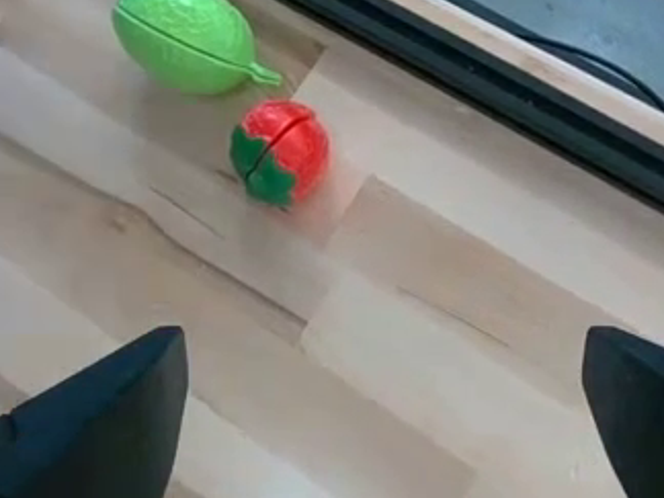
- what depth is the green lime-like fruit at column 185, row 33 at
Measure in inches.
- 11.7 inches
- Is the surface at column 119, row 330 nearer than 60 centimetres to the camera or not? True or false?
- true
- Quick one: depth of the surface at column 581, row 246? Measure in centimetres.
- 29.8 centimetres
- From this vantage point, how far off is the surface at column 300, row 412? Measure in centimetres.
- 29.9 centimetres
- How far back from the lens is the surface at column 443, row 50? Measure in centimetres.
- 31.2 centimetres
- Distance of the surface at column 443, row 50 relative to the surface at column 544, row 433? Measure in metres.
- 0.178 metres
